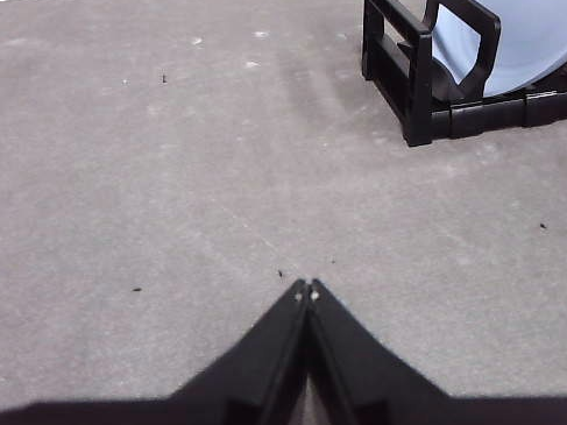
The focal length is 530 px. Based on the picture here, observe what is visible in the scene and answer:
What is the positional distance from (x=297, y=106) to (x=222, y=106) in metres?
0.059

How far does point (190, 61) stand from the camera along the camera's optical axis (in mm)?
482

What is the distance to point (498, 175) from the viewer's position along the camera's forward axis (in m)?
0.322

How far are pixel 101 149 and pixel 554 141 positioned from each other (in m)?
0.309

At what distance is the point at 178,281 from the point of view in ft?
0.897

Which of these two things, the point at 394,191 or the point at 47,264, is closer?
the point at 47,264

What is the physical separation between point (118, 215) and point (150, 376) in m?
0.115

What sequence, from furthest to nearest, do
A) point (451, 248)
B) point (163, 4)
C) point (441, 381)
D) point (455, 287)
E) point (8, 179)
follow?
1. point (163, 4)
2. point (8, 179)
3. point (451, 248)
4. point (455, 287)
5. point (441, 381)

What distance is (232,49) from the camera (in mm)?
499

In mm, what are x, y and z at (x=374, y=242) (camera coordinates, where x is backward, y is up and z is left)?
(-284, -16, -49)

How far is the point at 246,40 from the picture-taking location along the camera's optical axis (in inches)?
20.30

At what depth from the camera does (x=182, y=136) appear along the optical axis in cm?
38.0

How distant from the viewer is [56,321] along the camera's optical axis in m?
0.259

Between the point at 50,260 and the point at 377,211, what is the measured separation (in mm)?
181

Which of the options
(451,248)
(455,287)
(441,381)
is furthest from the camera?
(451,248)

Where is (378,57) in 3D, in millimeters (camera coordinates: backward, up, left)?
(-412, 123, -76)

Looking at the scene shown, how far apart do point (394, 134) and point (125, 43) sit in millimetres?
304

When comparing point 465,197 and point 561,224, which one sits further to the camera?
point 465,197

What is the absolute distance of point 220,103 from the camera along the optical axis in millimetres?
417

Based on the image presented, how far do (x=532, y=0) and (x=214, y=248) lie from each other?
26.9 cm

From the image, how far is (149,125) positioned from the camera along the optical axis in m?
0.396

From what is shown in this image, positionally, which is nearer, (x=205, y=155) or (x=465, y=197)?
(x=465, y=197)

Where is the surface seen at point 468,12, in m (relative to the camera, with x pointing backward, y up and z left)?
(-0.347, 0.135, -0.125)
